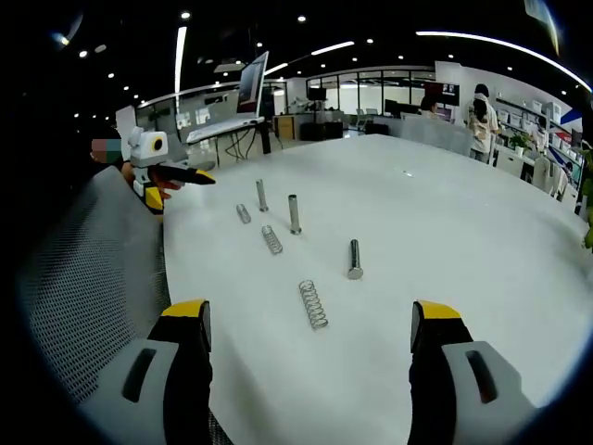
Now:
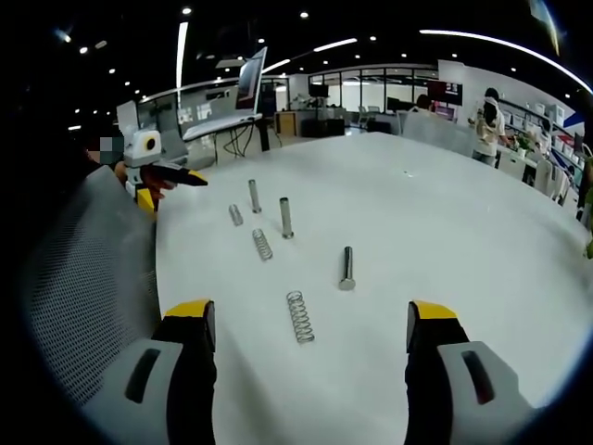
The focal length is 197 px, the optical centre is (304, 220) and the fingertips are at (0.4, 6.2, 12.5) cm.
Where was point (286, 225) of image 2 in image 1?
[295, 221]
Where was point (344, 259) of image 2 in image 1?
[351, 251]
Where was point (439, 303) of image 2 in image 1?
[443, 303]
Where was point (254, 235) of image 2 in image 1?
[263, 232]
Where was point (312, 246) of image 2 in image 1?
[320, 240]
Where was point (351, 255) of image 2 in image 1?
[357, 247]
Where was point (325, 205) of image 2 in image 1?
[330, 202]
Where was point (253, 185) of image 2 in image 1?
[260, 185]
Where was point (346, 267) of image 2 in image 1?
[353, 258]
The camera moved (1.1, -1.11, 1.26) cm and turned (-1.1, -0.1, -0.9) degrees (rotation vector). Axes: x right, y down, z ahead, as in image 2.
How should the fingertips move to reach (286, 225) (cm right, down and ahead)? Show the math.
Same point in image 1: (295, 221)
Lens distortion: small
Corrected for the turn = (295, 221) rotated by (1.1, 0.1, 0.9) degrees = (295, 217)
Shift in x = 295 − 286 = 9 px, too small to triangulate
Depth by eye ≈ 26.4 cm
Right of the camera = (x − centre x) × depth / focal length = (286 − 304) × 26.4 / 197 = -2.4 cm
Down from the camera = (y − centre y) × depth / focal length = (225 − 220) × 26.4 / 197 = 0.7 cm
Offset = (right, down, depth) − fingertips = (-2.4, 0.7, 26.4) − (0.4, 6.2, 12.5) = (-2.8, -5.5, 13.9) cm
Between the fingers? no
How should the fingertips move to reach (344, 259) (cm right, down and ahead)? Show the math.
Same point in image 1: (351, 251)
Lens distortion: small
Corrected for the turn = (351, 251) rotated by (1.1, 0.1, 0.9) degrees = (351, 248)
Shift in y = 248 − 259 = -11 px
Pixels from centre = 248 − 220 = 28 px
Depth = (focal length × move down − pixels from centre × move ahead) / shift = (197 × (-1.11) − 28 × 1.26) / (-11) = (-218.67 − 35.28) / (-11) = -253.95 / (-11) = 23.1 cm
Right of the camera ≈ 4.8 cm
Down from the camera ≈ 4.7 cm
Offset = (right, down, depth) − fingertips = (4.8, 4.7, 23.1) − (0.4, 6.2, 12.5) = (4.4, -1.5, 10.6) cm
Between the fingers? no
